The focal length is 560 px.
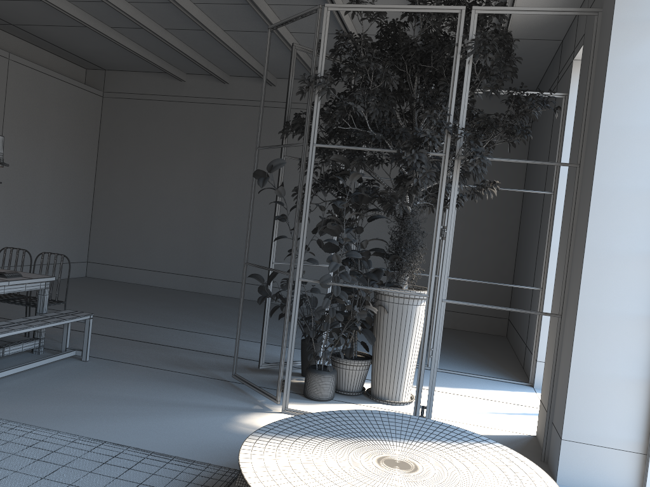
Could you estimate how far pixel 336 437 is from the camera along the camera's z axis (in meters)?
3.31

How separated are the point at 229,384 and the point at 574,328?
3.11 metres

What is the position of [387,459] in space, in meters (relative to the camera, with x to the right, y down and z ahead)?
(0.34, 1.18, 3.07)

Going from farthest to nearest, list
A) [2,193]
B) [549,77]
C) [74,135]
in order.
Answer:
[74,135] → [2,193] → [549,77]

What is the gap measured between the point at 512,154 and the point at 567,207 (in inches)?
218

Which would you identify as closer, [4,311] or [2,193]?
[4,311]

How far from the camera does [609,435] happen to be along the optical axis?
3799 mm

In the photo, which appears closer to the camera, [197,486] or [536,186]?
[197,486]

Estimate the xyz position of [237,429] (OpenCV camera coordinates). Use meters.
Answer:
(-0.66, 1.41, 4.25)

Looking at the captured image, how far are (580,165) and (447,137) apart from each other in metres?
0.99

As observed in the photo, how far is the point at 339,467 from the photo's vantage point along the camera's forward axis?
9.48ft

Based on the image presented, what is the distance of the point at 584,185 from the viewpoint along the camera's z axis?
4.05m

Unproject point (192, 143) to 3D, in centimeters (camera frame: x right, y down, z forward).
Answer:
(-265, -200, 1124)

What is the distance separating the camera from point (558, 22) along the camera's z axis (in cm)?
675

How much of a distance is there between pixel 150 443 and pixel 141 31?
7066 millimetres

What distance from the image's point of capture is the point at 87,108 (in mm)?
11249

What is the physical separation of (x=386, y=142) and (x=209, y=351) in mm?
3238

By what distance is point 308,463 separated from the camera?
9.50 feet

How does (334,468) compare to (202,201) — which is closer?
(334,468)

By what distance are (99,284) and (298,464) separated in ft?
29.8

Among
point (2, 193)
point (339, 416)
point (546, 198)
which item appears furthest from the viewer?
point (2, 193)

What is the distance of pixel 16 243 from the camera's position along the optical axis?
32.3 ft

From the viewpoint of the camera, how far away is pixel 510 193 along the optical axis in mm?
9873
